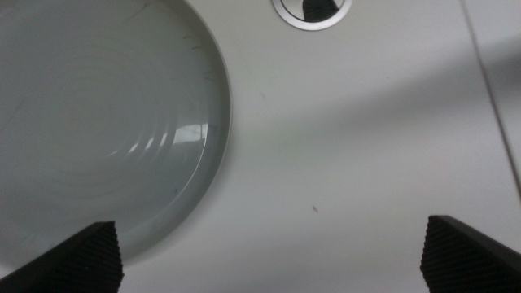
The side-to-side move that centers the gripper on the small round grey grommet at (310, 15) is 2.6cm right.
For the jaws to point directly at the small round grey grommet at (310, 15), the camera frame direction is up.
The image puts the small round grey grommet at (310, 15) at a depth of 24.6cm.
